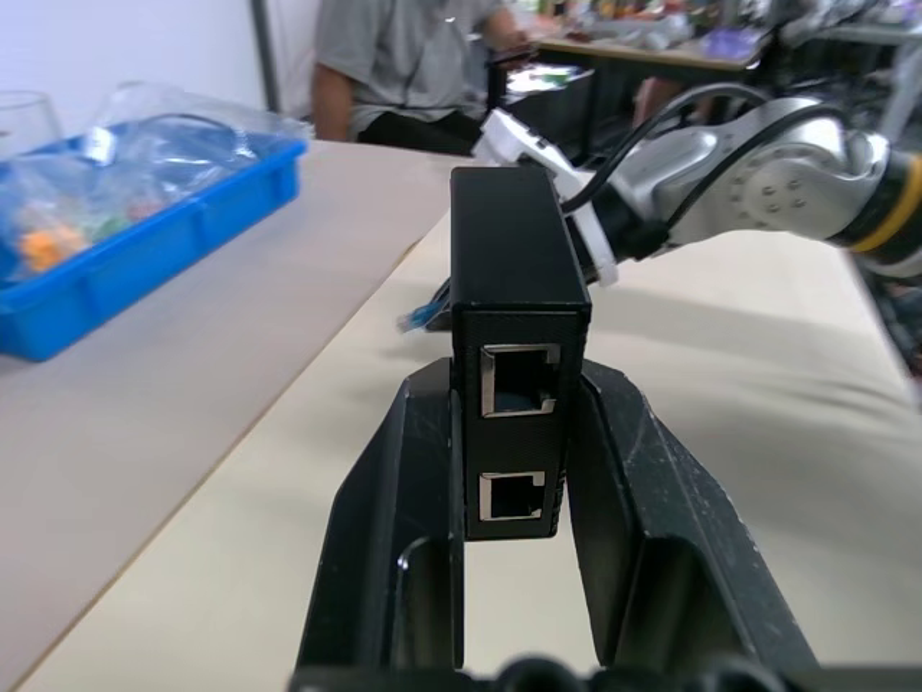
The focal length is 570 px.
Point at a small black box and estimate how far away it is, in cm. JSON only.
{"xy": [520, 299], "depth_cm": 7.7}
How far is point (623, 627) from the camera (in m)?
0.068
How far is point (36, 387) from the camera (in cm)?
37.5
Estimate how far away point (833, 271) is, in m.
0.492
